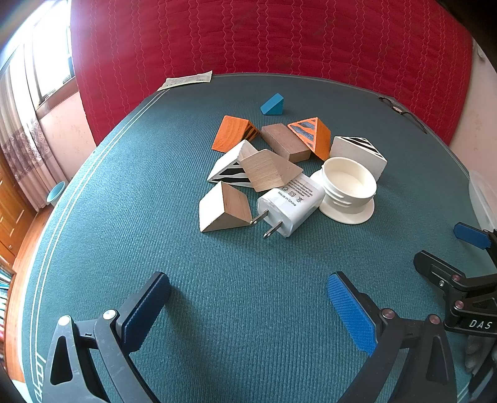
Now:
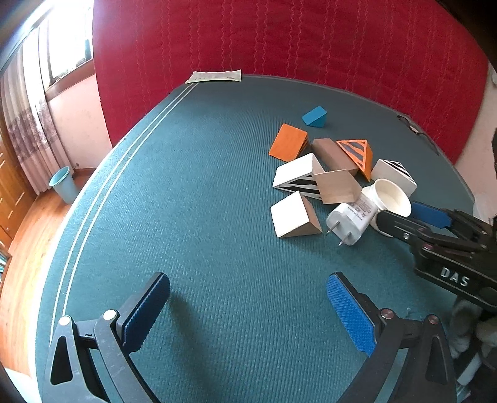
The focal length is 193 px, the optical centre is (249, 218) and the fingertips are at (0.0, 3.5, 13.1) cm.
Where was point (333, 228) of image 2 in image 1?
[264, 218]
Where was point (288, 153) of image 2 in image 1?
[230, 144]
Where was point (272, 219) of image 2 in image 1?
[199, 214]
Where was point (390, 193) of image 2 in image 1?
[351, 172]
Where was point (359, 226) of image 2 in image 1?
[289, 213]
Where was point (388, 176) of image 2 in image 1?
[347, 153]
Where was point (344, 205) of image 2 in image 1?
[275, 190]
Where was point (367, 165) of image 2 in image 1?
[321, 144]
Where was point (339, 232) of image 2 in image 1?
[272, 222]
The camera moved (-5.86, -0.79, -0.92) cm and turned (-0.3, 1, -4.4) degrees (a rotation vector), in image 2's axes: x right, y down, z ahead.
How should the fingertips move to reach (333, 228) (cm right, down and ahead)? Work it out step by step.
In image 1: (264, 218)
Lens distortion: too large to triangulate
Depth ~ 13.9 cm
Right of the camera ~ 6.5 cm
Down from the camera ~ 0.8 cm
Offset = (right, down, depth) - fingertips = (6.5, 0.8, 13.9) - (0.0, 3.5, 13.1) = (6.5, -2.7, 0.8) cm
Between the fingers? no
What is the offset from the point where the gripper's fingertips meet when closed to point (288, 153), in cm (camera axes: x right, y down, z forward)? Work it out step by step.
In image 1: (230, 144)
Lens distortion: small
Without the rotation = (230, 144) rotated by (0.3, -1, 4.4) degrees = (232, 141)
Disparity in x = 232 - 288 = -56 px
Pixels from centre = 232 - 249 = -17 px
Depth = (focal length * move right - pixels from centre * move ahead) / disparity = (193 * (-5.86) - (-17) * (-0.92)) / (-56) = (-1130.98 - 15.64) / (-56) = -1146.62 / (-56) = 20.5 cm
Right of the camera ~ 4.3 cm
Down from the camera ~ -7.3 cm
Offset = (right, down, depth) - fingertips = (4.3, -7.3, 20.5) - (0.0, 3.5, 13.1) = (4.3, -10.8, 7.4) cm
Between the fingers? no
